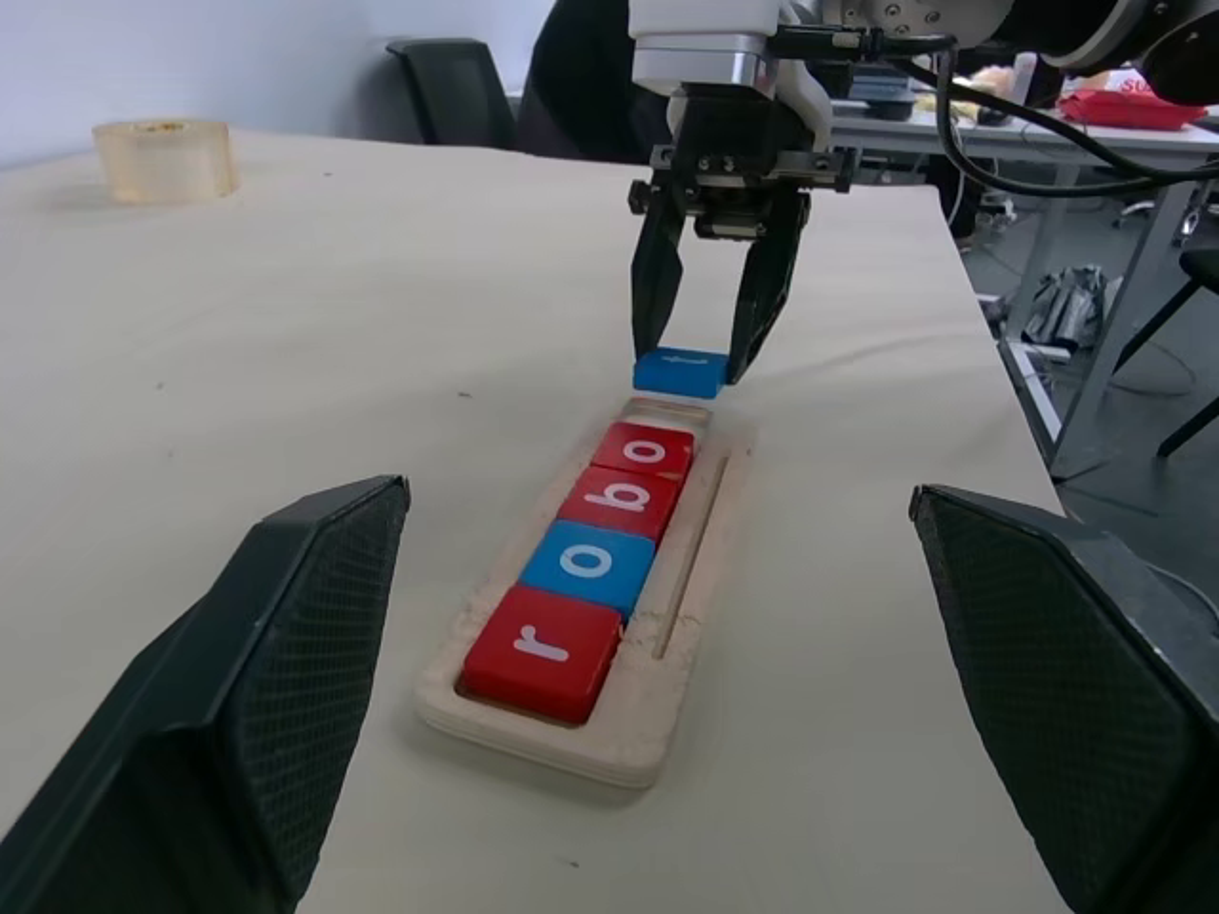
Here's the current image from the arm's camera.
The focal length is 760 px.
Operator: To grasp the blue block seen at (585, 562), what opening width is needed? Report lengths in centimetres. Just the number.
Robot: 3.0
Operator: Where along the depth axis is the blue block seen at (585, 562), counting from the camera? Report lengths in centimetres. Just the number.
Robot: 19.7
